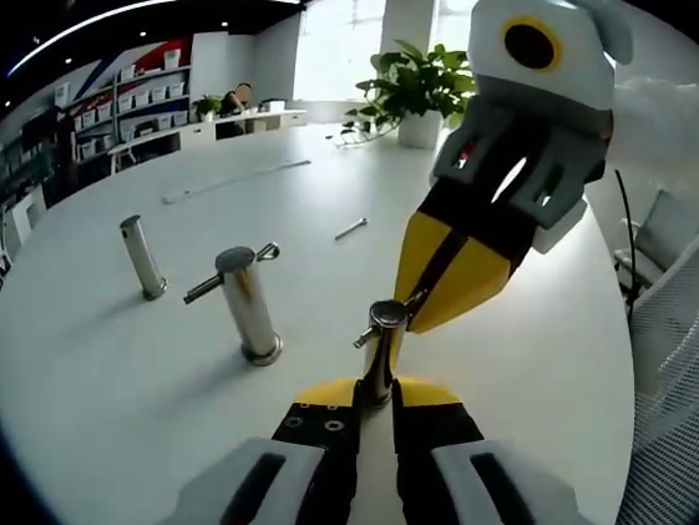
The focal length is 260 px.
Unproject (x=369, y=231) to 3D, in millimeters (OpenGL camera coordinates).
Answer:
(21, 32, -272)

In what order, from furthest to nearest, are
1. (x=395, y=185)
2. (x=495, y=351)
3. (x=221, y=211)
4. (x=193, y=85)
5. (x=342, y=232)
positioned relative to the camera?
1. (x=193, y=85)
2. (x=395, y=185)
3. (x=221, y=211)
4. (x=342, y=232)
5. (x=495, y=351)

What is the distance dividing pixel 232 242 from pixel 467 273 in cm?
22.1

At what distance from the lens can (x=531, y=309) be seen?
0.179m

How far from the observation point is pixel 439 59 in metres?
0.592

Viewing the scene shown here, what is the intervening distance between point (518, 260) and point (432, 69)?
789 mm

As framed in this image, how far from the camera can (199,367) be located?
131 millimetres

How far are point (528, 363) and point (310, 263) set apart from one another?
18.5 centimetres

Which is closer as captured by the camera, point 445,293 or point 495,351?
point 445,293

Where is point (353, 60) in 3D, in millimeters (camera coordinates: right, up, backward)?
(-14, 2589, -2674)

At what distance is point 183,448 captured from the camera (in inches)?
3.47

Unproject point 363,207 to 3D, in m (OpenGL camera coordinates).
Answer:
(0.017, 0.068, -0.324)

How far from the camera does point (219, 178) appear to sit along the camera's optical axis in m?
0.419

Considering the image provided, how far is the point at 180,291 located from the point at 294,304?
0.100m

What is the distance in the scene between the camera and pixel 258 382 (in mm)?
129

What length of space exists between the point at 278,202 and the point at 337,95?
352.2 cm

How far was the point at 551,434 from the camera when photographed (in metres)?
0.092

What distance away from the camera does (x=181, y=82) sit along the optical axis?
3.234 meters

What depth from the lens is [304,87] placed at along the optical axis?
134.83 inches

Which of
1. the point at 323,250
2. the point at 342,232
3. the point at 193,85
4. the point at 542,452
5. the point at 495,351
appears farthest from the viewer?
the point at 193,85

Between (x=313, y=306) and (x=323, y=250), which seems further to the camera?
(x=323, y=250)

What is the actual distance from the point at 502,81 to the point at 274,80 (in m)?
5.082
